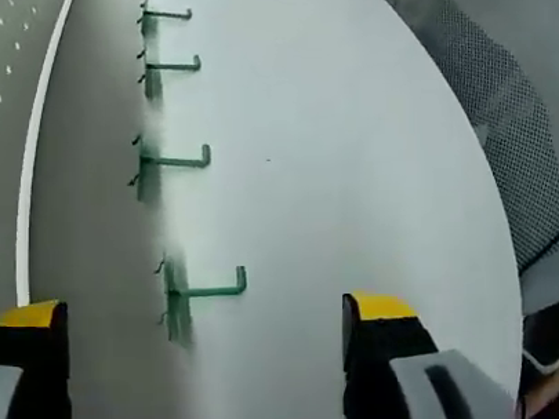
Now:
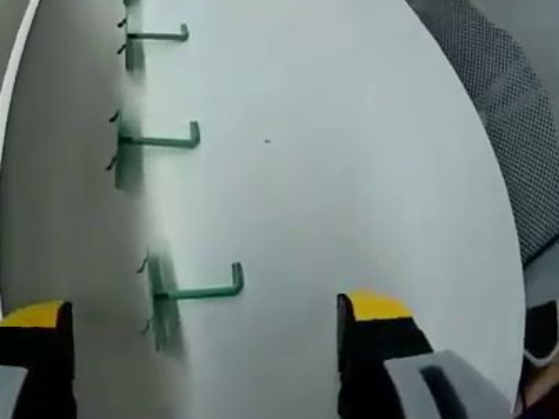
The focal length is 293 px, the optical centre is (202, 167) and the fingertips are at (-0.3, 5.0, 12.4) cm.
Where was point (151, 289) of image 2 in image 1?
[166, 287]
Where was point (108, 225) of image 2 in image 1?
[130, 233]
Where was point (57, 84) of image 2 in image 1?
[83, 109]
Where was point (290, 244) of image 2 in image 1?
[290, 251]
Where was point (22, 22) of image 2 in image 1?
[48, 51]
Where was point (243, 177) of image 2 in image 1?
[249, 191]
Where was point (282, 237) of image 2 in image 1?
[283, 245]
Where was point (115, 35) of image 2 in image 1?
[134, 64]
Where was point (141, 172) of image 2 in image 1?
[159, 188]
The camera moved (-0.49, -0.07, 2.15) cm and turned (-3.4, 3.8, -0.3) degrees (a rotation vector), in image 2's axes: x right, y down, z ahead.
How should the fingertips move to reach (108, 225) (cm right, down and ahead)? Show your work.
Same point in image 1: (130, 233)
Lens distortion: small
Corrected for the turn = (130, 233) rotated by (3.4, -3.8, 0.3) degrees = (110, 216)
Parallax in y = 216 - 225 = -9 px, too small to triangulate
Estimated depth: about 13.6 cm
Right of the camera: about -4.6 cm
Down from the camera: about 2.8 cm
Offset = (right, down, depth) - fingertips = (-4.6, 2.8, 13.6) - (-0.3, 5.0, 12.4) = (-4.3, -2.2, 1.2) cm
Between the fingers? no
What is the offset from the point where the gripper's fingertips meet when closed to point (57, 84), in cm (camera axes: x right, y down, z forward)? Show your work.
Same point in image 1: (83, 109)
Lens distortion: too large to triangulate
Estimated depth: about 17.0 cm
Right of the camera: about -9.6 cm
Down from the camera: about -5.4 cm
Offset = (right, down, depth) - fingertips = (-9.6, -5.4, 17.0) - (-0.3, 5.0, 12.4) = (-9.3, -10.4, 4.6) cm
Between the fingers? no
